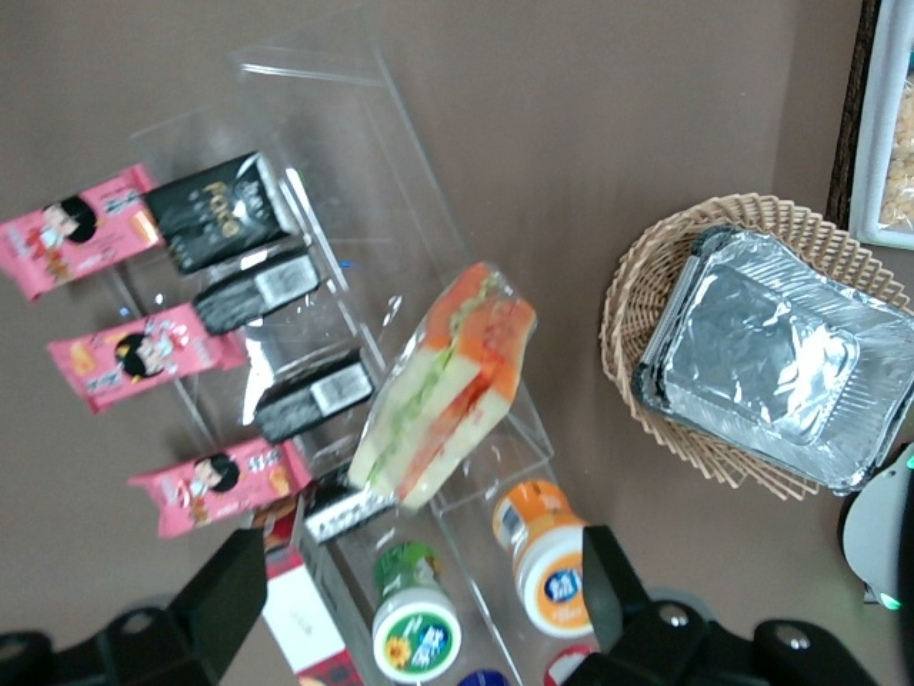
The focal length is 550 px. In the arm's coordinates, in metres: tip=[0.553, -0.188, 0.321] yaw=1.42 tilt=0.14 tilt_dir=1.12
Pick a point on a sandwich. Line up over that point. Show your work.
Sandwich: at (444, 379)
Going straight down, the gripper lands at: (413, 421)
Error right in the picture: about 0.013 m
Error up in the picture: about 0.025 m
Picture right, in the arm's axes = (cos(yaw), sin(yaw)) = (cos(1.42), sin(1.42)) = (0.150, 0.989)
Picture up, in the arm's axes = (-sin(yaw), cos(yaw)) = (-0.989, 0.150)
Move = error right * picture right + error up * picture up = 0.013 * (0.150, 0.989) + 0.025 * (-0.989, 0.150) = (-0.023, 0.017) m
Target = tip + move = (0.553, -0.188) + (-0.023, 0.017) = (0.530, -0.171) m
Length of the move = sqrt((-0.023)^2 + 0.017^2) = 0.029 m
Lined up to begin with (within 0.02 m)? 0.029 >= 0.02, so no
